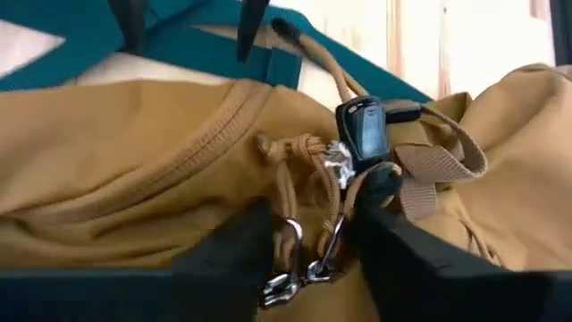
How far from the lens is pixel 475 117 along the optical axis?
5.95 inches

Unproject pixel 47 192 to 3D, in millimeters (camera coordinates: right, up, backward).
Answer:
(-86, -11, -103)

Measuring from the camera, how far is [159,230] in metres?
0.111

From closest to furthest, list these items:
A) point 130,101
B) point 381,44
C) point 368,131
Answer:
point 368,131 < point 130,101 < point 381,44

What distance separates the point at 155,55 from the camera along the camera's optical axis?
6.45 inches

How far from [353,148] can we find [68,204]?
0.102 metres

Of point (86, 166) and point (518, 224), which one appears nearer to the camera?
point (86, 166)

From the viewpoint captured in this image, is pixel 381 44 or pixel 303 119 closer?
pixel 303 119

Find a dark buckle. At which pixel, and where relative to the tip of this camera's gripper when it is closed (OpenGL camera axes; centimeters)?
[363,130], offset (1.4, 2.8, 2.0)

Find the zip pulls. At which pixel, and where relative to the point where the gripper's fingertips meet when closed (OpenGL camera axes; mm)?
(318, 263), offset (0, -13, 20)

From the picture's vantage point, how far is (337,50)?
0.199m

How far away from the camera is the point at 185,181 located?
0.351 feet

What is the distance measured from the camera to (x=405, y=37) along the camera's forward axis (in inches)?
8.98

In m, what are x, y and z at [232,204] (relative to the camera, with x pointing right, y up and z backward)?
(-0.021, -0.017, -0.113)

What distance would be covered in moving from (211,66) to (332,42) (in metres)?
0.085

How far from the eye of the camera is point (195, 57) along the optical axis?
0.170 meters

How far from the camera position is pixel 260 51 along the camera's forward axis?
0.182m

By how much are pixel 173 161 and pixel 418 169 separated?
0.301 feet

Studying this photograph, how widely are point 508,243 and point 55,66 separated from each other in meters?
0.247
